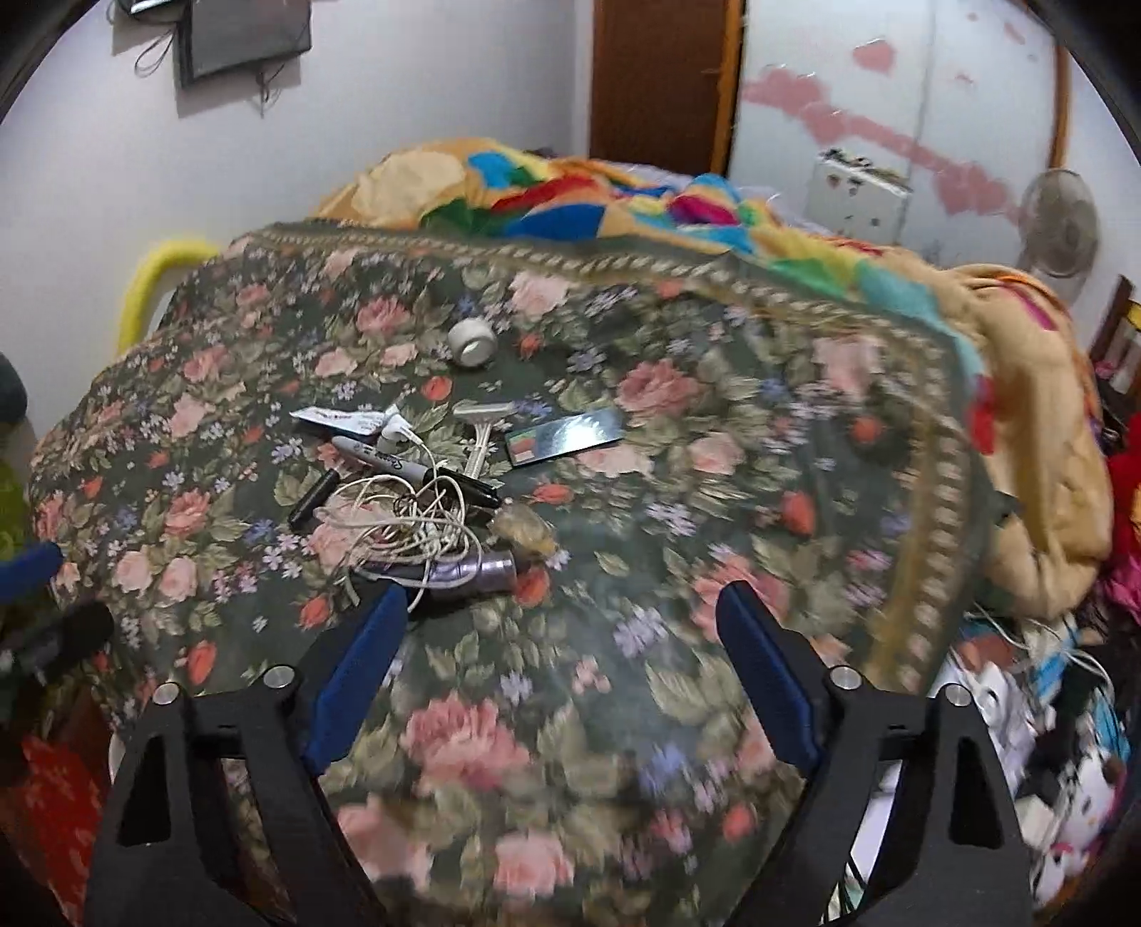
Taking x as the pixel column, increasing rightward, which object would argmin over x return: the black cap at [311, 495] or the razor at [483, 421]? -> the black cap
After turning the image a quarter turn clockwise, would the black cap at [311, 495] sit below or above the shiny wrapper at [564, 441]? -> above
